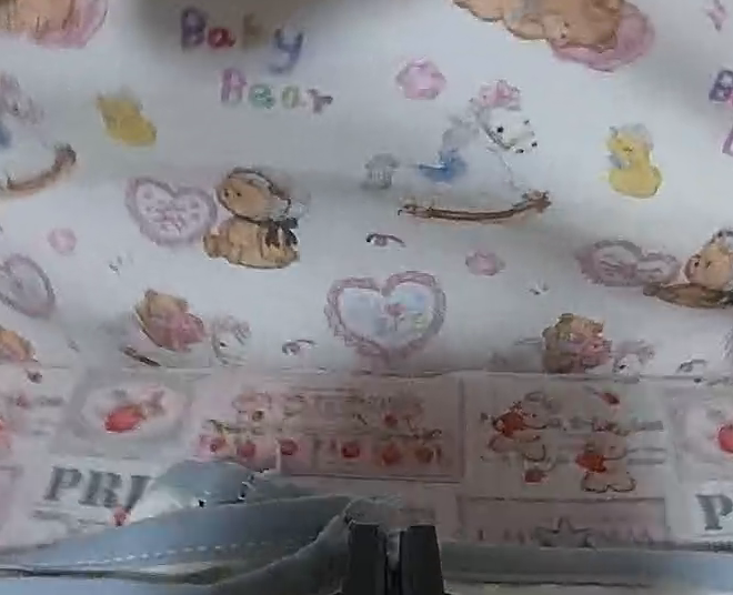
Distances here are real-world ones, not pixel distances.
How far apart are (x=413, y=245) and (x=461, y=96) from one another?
0.050 m

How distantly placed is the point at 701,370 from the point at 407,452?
0.102 meters

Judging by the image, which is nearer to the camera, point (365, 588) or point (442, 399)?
point (365, 588)

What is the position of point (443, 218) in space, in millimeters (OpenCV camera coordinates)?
(20, -21, 179)

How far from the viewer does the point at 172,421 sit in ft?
0.597

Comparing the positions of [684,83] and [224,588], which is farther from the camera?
[684,83]

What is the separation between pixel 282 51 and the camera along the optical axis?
5.95 inches

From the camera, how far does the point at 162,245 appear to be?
0.200 meters

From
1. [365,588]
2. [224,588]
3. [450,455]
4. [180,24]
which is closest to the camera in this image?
[365,588]

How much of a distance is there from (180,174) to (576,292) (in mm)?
117

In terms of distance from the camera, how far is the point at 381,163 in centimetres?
16.7

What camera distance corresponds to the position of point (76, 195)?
0.629 feet

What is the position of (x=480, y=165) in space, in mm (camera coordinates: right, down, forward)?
(27, -32, 163)

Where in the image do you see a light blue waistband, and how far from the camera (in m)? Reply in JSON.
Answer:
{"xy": [166, 543], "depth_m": 0.140}

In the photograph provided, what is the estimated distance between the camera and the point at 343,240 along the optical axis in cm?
19.2

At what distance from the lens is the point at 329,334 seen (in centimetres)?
21.0

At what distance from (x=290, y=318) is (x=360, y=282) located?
0.082 feet

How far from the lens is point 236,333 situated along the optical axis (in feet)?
0.698

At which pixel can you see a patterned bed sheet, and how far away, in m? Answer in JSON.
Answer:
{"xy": [389, 154], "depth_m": 0.165}
